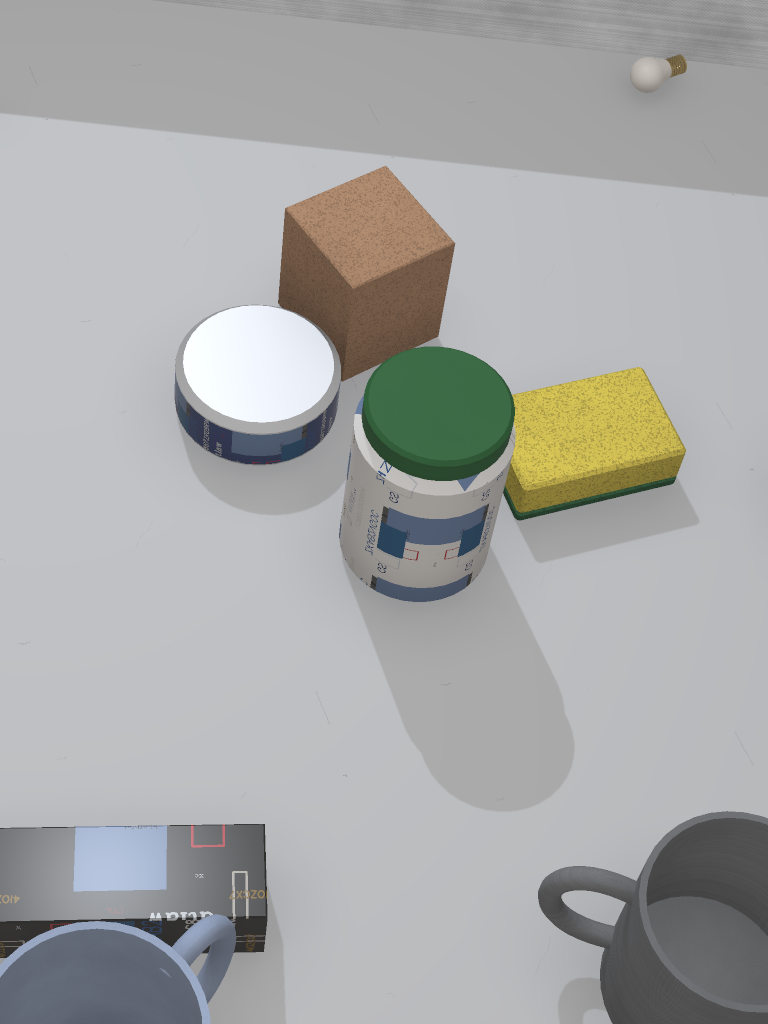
Q: distance between the jar @ (426,473) and the sponge @ (589,444), in inches? Round it. Reply in plain English.
It's about 6 inches.
For this image, determine the depth of the jar @ (426,473). Report lengths in inches. Round it. Reply in plain English.
Roughly 33 inches.
Estimate depth: the mug @ (115,975). Report lengths in inches. Round it. Reply in plain English.
29 inches from the camera.
Work out how far point (323,40) is from the camera's viewpoint. Report lengths in inches. Round it. Reply in plain English.
It's about 46 inches away.
Could you estimate how far the sponge @ (589,444) is from the camera, in inches? Round it. Reply in plain English.
Its depth is about 38 inches.
